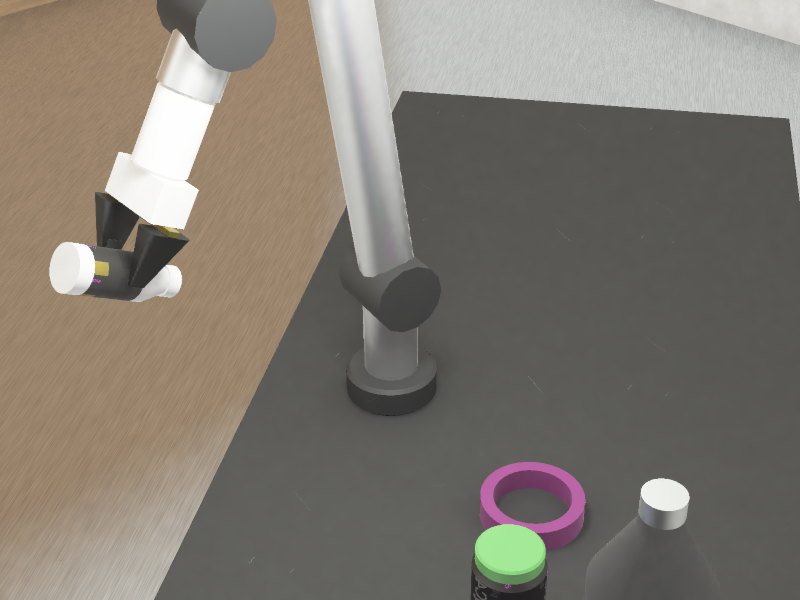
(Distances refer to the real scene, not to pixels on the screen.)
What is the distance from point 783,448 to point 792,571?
178 millimetres

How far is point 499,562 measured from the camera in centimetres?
102.4

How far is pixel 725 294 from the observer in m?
1.542

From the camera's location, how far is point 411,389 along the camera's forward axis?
133.6cm

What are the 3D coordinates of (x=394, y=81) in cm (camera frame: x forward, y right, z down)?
(367.0, -1.6, -64.0)

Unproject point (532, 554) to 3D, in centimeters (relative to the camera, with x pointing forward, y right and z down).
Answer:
(103.1, 10.9, 20.9)

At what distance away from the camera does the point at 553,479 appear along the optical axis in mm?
1234

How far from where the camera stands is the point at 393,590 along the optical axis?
1.140m

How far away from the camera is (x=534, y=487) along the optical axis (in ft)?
4.102

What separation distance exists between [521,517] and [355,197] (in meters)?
0.350

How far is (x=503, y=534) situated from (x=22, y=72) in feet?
10.171

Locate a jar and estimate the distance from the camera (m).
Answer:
(509, 565), 1.021 m

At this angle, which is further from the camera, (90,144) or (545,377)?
(90,144)

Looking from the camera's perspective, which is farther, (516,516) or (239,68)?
(516,516)

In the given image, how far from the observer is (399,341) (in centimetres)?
131.9

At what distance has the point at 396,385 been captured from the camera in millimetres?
1338

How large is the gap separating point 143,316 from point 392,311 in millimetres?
1482

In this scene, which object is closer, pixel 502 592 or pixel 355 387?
pixel 502 592
